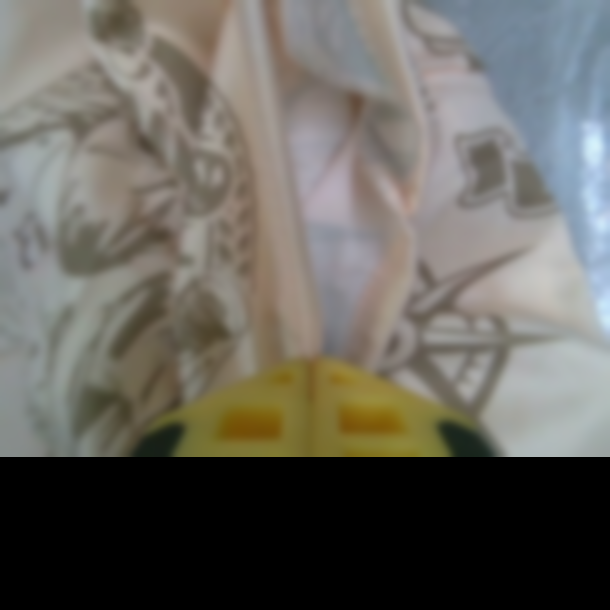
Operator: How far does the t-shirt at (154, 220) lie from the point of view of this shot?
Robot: 117 mm
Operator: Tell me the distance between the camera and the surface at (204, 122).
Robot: 115 mm
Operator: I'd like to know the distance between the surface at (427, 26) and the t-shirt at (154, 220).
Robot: 102 mm
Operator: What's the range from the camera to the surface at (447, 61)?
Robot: 125 mm
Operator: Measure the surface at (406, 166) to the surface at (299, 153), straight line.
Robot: 33 mm
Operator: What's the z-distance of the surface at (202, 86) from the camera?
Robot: 122 mm
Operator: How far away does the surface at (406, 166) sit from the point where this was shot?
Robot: 112 mm
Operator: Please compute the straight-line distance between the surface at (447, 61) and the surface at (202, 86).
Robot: 76 mm
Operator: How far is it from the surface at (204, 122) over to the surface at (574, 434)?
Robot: 130 mm
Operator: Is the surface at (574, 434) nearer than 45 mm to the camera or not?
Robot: Nope
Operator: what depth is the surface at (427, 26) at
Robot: 126 mm
